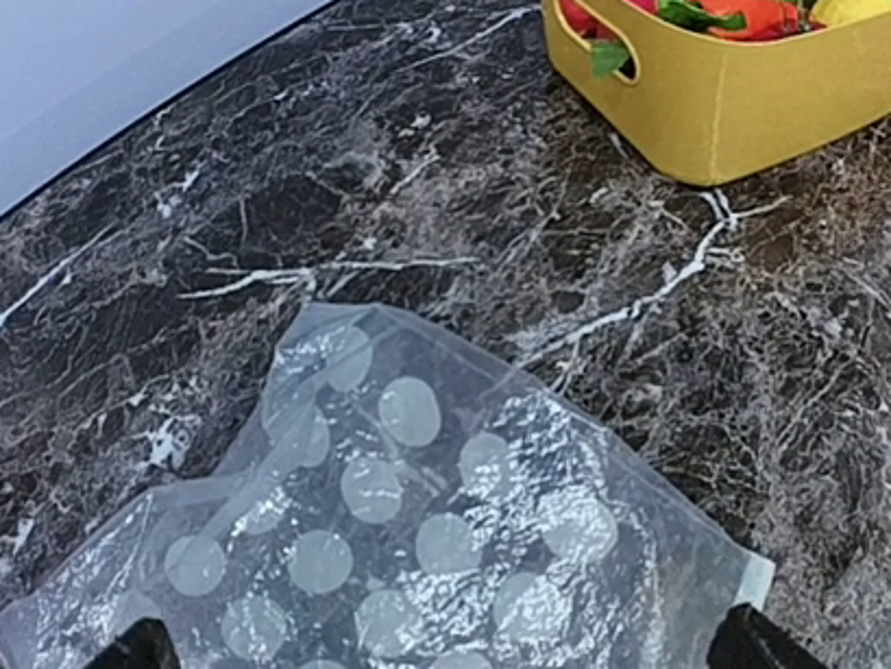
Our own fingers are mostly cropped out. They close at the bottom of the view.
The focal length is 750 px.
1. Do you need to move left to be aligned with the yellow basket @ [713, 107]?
no
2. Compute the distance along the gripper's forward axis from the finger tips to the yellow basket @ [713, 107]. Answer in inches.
12.1
